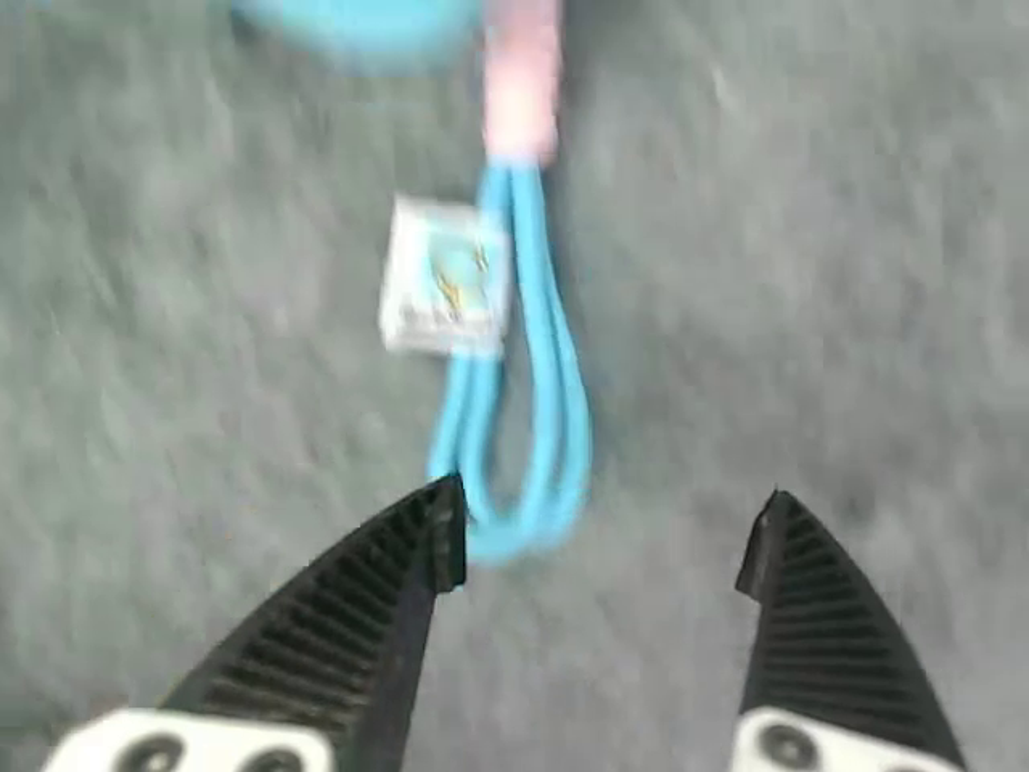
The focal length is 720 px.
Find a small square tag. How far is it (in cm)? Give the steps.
Position in the image: (444, 301)
Edge pixels: (438, 352), (457, 205)
Size in the image = √((457 - 438)² + (352 - 205)²) = 148 px
Actual size ≈ 3.5 cm
Distance from the camera = focal length · actual size / size in the image = 720 · 3.5 / 148 = 17.0 cm
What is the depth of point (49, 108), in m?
0.155
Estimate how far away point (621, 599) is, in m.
0.196
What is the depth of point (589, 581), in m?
0.194
